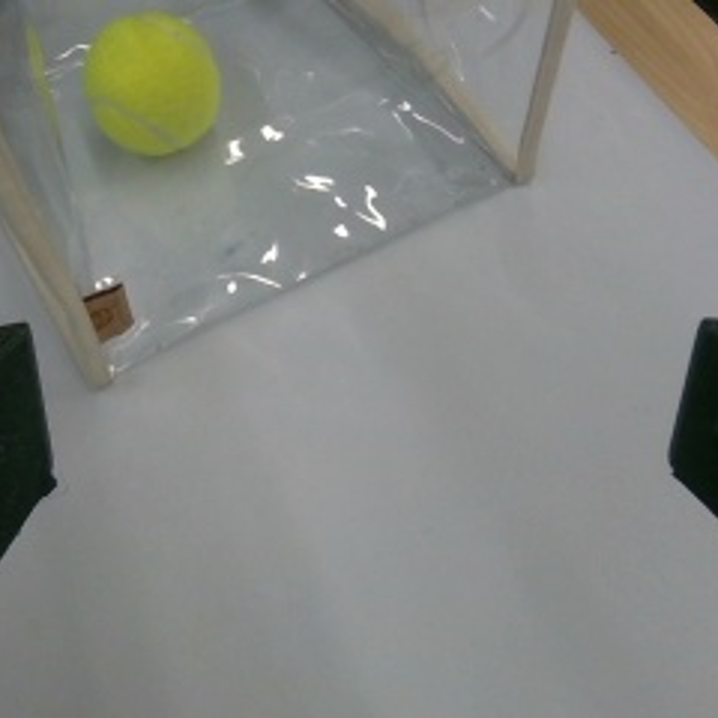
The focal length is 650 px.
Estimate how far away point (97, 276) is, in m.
0.322
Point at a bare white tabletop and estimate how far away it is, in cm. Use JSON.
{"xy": [399, 495], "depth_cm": 27.6}
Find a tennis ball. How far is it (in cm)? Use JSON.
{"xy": [151, 82], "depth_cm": 31.1}
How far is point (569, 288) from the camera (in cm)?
31.9
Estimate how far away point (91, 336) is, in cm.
26.1
